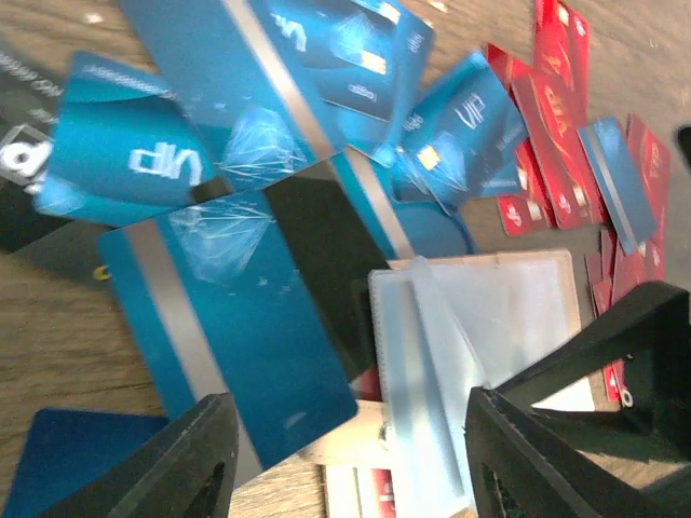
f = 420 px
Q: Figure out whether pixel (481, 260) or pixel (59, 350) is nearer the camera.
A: pixel (59, 350)
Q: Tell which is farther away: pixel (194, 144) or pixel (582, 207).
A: pixel (582, 207)
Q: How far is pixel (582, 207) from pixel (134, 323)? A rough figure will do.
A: about 24 cm
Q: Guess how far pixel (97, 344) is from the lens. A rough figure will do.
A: about 12 cm
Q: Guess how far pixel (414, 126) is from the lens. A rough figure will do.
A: about 19 cm
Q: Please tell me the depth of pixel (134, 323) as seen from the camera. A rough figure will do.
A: about 12 cm
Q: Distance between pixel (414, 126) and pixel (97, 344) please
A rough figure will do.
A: about 15 cm
